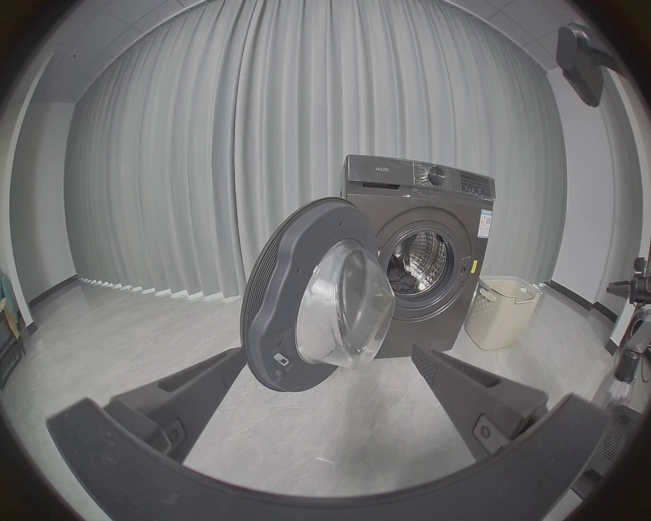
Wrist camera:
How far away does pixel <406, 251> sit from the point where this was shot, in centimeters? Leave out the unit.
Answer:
85.6
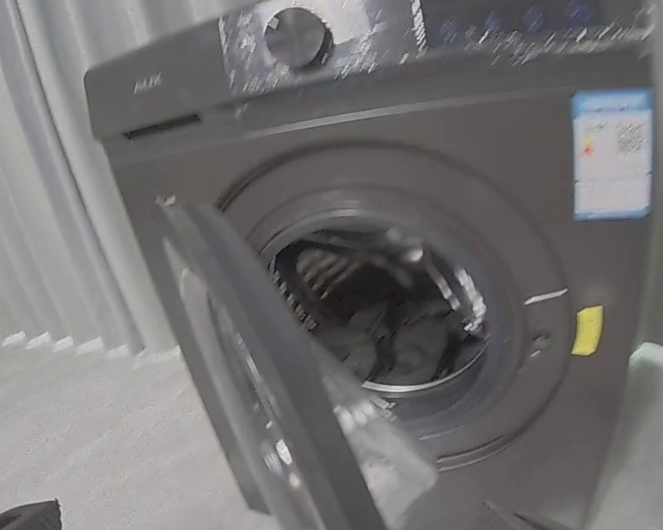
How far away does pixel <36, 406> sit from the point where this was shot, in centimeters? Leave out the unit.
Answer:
125.3
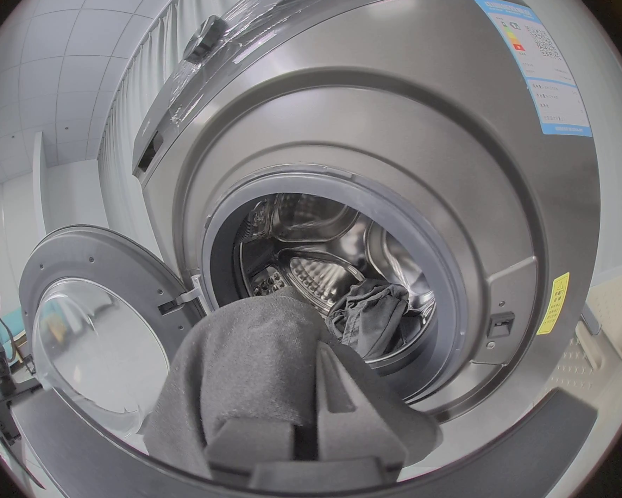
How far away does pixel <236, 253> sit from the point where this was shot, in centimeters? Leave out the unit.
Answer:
28.0
